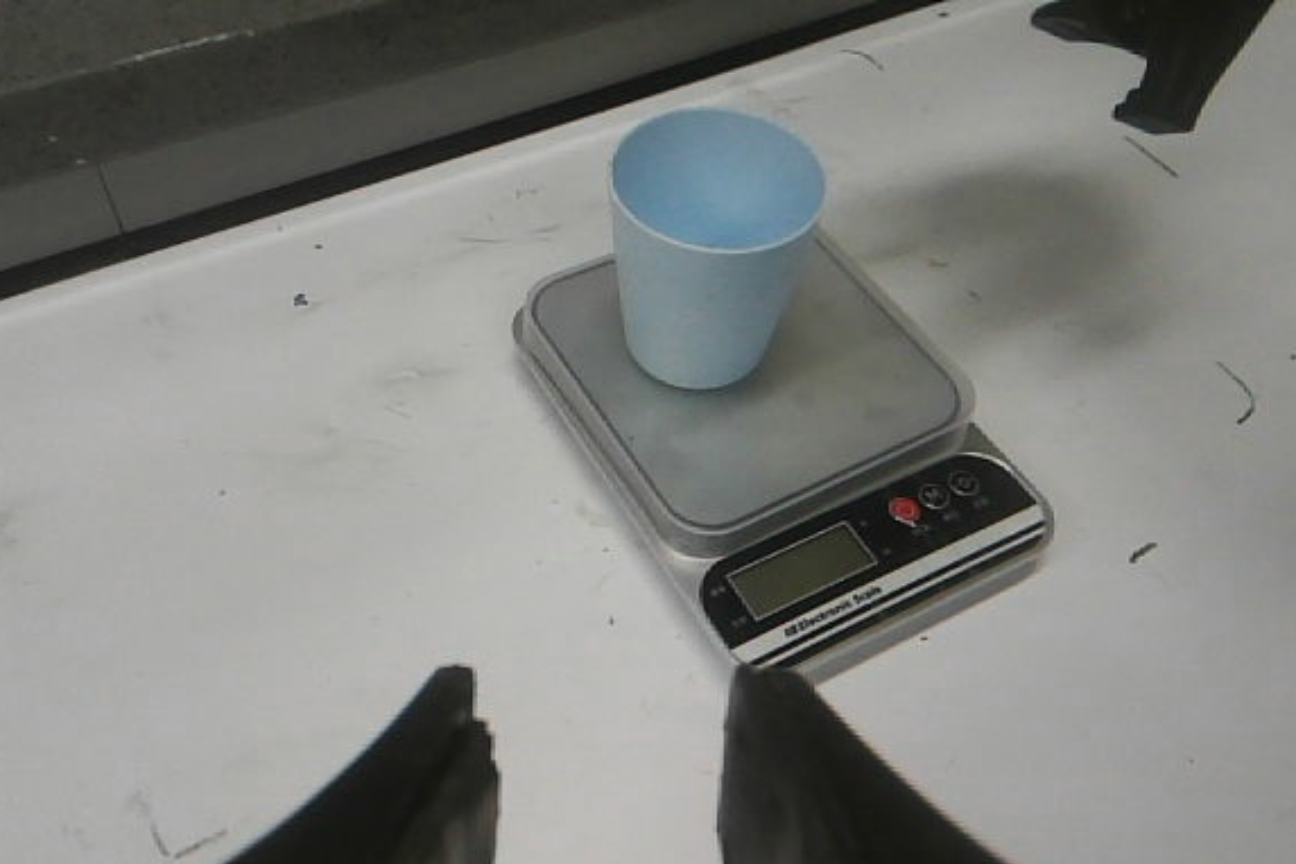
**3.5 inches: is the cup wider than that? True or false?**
False.

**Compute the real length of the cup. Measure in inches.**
Approximately 4.0 inches.

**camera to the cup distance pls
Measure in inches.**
Approximately 16.6 inches.

